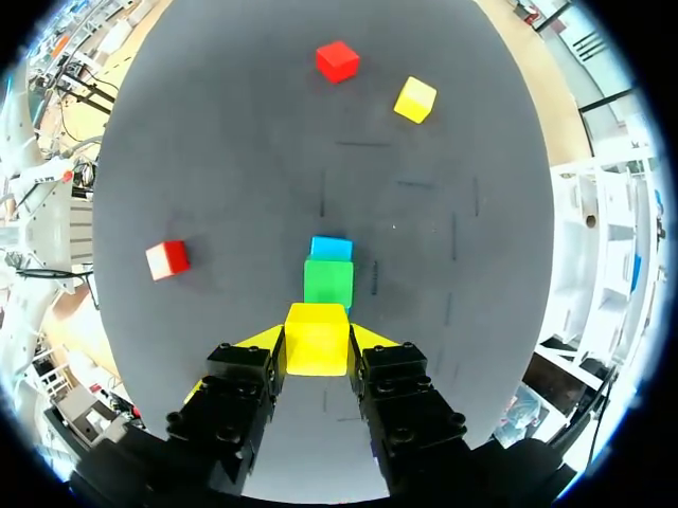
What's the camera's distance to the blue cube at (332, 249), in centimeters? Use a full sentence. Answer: The camera is separated from the blue cube at (332, 249) by 16.3 cm.
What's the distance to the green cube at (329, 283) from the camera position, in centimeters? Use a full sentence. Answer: The camera is separated from the green cube at (329, 283) by 13.6 cm.
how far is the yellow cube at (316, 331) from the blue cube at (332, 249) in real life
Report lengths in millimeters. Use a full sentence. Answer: The distance separating the blue cube at (332, 249) and the yellow cube at (316, 331) is roughly 78 mm.
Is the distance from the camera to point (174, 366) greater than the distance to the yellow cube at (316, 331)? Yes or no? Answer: yes
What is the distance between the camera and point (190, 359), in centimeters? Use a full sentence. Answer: The depth of point (190, 359) is 20.0 cm.
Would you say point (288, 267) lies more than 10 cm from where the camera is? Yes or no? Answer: yes
